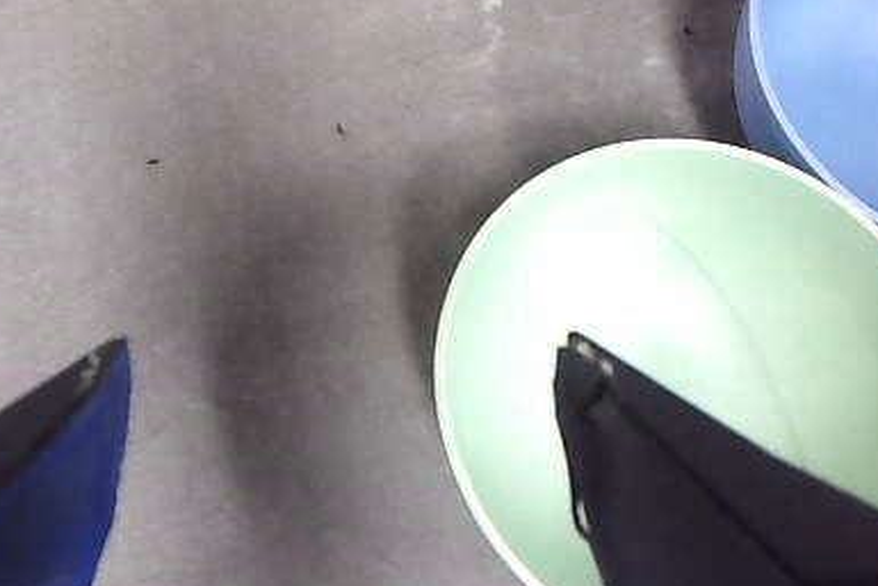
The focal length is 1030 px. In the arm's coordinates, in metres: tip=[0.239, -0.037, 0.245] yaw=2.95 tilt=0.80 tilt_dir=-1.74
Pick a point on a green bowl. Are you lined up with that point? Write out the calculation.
Green bowl: pixel (705, 261)
Spot straight below the gripper: (365, 547)
Gap right in the picture ≈ 0.117 m
Gap up in the picture ≈ 0.088 m
Picture right, in the arm's axes = (cos(yaw), sin(yaw)) = (cos(2.95), sin(2.95)) = (-0.982, 0.190)
Picture up, in the arm's axes = (-sin(yaw), cos(yaw)) = (-0.190, -0.982)
Move = gap right × picture right + gap up × picture up = 0.117 × (-0.982, 0.190) + 0.088 × (-0.190, -0.982) = (-0.132, -0.064) m
Goal = tip + move = (0.239, -0.037) + (-0.132, -0.064) = (0.107, -0.101) m
Distance to move = √((-0.132)² + (-0.064)²) = 0.147 m
Lined up (within 0.02 m)? 0.147 ≥ 0.02, so no
